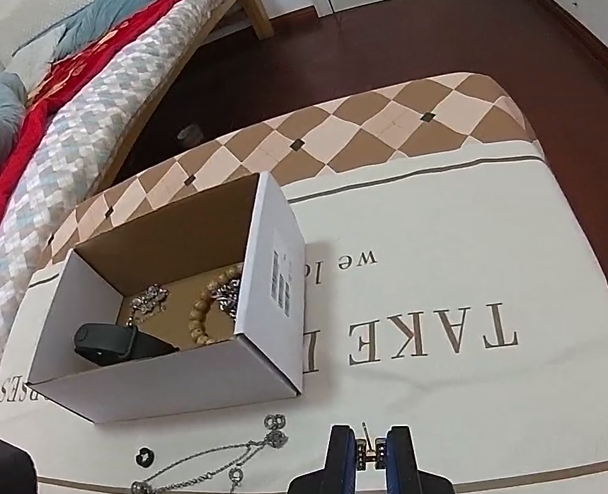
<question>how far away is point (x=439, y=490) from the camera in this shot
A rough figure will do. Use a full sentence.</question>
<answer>The distance from the camera to point (x=439, y=490) is 3 inches.</answer>
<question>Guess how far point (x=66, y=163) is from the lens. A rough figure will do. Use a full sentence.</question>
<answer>The distance between the lens and point (x=66, y=163) is 28 inches.</answer>
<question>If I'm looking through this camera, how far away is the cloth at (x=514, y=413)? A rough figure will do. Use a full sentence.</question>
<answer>The cloth at (x=514, y=413) is at a depth of 7 inches.</answer>
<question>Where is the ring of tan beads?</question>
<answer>The ring of tan beads is inside the white box.</answer>
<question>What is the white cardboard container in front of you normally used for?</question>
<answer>It is normally used for holding and storing small items.</answer>
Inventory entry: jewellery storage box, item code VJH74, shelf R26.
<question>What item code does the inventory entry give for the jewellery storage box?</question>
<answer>The item code for the jewellery storage box is VJH74.</answer>
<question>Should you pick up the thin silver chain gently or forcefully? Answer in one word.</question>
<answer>Gently</answer>
